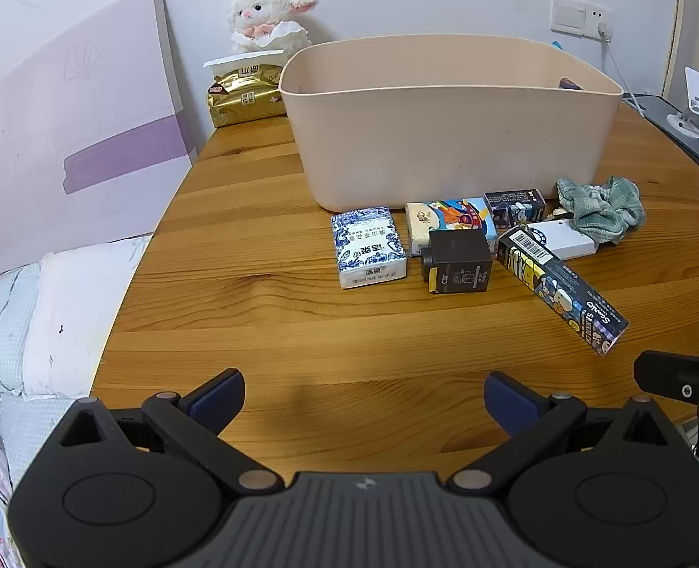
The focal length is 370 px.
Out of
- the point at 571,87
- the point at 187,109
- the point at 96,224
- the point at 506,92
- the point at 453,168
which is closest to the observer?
the point at 506,92

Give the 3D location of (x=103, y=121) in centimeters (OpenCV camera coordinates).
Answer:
(-52.7, -34.3, 59.0)

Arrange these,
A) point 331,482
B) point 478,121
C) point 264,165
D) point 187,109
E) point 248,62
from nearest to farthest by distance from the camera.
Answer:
point 331,482
point 478,121
point 264,165
point 248,62
point 187,109

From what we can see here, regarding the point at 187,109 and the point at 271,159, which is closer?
the point at 271,159

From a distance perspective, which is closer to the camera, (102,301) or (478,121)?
(478,121)

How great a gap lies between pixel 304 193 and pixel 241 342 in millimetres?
171

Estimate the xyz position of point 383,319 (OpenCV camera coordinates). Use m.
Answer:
(0.022, 0.024, 0.244)

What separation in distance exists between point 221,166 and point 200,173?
30mm

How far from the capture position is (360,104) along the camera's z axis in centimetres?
22.7

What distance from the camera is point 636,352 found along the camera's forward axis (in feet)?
0.631

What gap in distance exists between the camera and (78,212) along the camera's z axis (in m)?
0.721

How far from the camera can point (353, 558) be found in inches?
1.64

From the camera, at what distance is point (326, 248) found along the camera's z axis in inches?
11.67

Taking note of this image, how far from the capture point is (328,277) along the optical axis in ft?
0.903

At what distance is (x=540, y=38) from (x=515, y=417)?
2.687 feet

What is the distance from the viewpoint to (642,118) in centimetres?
43.2

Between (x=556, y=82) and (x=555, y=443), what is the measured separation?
16.42 inches

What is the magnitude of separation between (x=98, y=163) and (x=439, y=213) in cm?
76.9

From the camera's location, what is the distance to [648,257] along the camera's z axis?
0.244m

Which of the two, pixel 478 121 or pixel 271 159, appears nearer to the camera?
pixel 478 121

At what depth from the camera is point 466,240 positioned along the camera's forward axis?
23.8 centimetres

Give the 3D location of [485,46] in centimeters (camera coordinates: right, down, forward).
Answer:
(15.8, -28.4, 34.5)

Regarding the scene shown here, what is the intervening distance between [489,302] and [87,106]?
834mm
